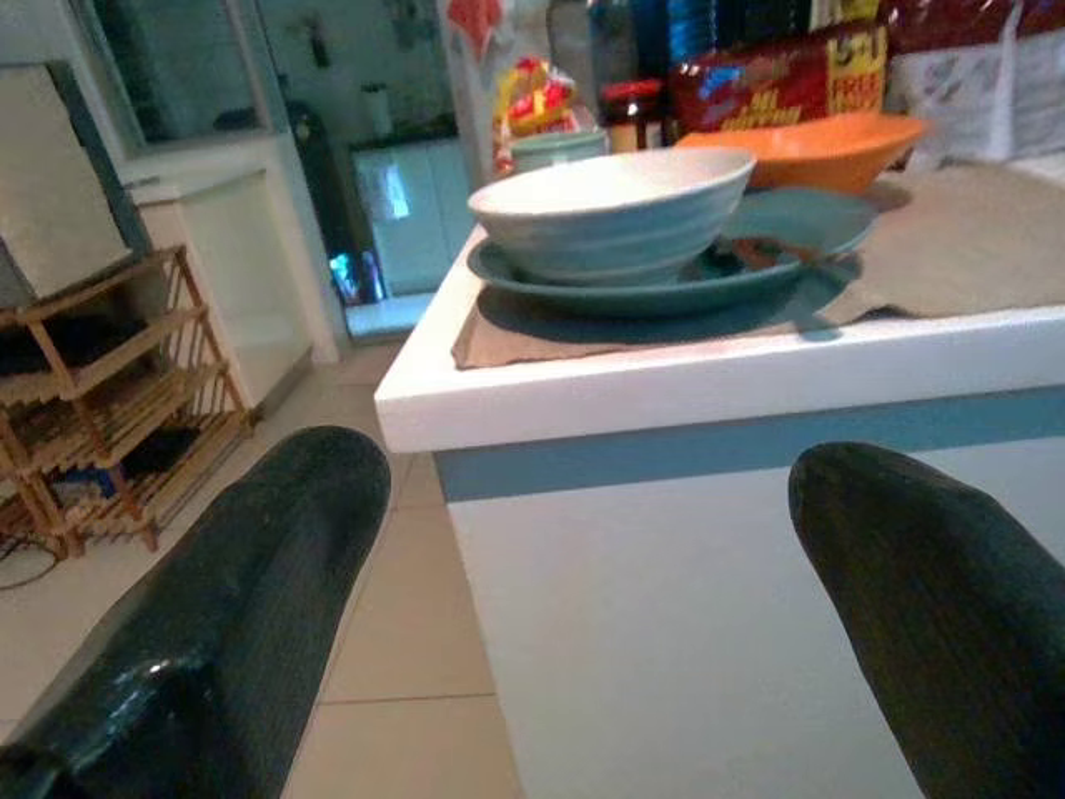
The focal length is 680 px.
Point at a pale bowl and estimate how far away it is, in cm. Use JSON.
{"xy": [606, 208], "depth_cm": 30.8}
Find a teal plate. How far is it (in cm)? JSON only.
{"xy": [784, 225], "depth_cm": 42.0}
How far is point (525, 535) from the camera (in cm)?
36.9
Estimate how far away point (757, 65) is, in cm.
57.9
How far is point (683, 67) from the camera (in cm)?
60.3
